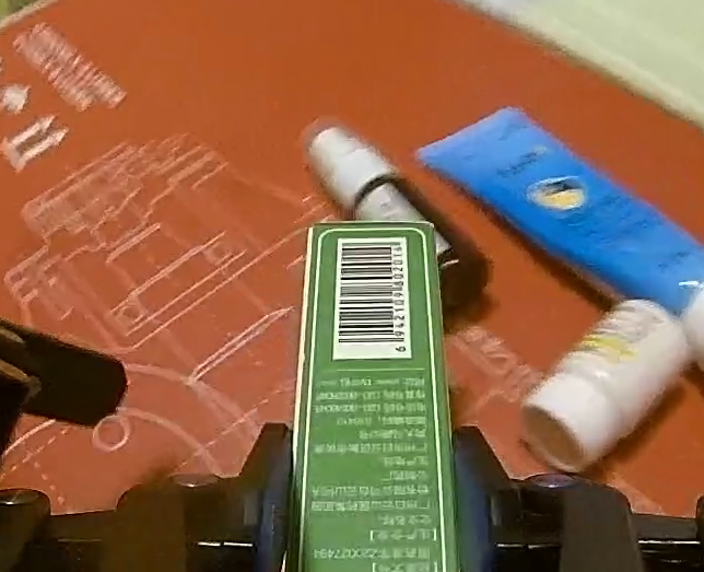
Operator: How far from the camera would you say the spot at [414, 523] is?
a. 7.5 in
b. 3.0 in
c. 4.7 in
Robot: c
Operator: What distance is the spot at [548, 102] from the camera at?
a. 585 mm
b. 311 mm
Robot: b
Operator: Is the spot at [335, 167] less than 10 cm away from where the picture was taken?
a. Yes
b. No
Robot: b
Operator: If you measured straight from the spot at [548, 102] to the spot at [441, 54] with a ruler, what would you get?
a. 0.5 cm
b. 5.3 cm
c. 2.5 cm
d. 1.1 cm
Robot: b
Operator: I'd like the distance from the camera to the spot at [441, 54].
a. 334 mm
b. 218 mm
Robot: a
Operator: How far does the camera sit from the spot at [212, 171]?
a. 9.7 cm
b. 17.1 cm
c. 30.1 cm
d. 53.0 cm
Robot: c
